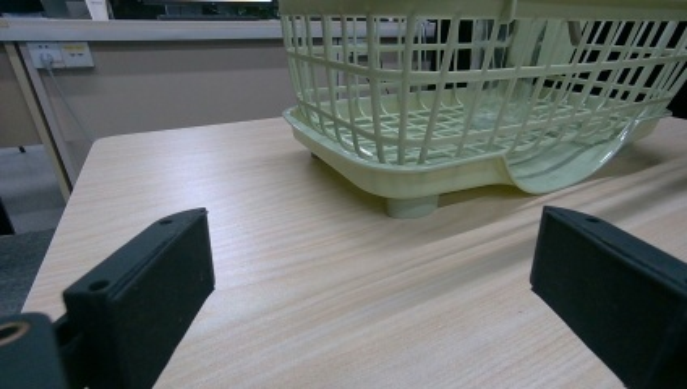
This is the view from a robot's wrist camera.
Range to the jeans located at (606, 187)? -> not in this picture
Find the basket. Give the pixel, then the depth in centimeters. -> (452, 122), 43.6 cm
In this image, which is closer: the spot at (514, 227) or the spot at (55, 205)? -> the spot at (514, 227)
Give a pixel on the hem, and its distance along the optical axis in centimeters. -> not in the image
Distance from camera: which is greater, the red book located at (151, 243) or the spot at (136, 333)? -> not in frame
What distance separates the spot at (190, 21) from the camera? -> 137.2 cm
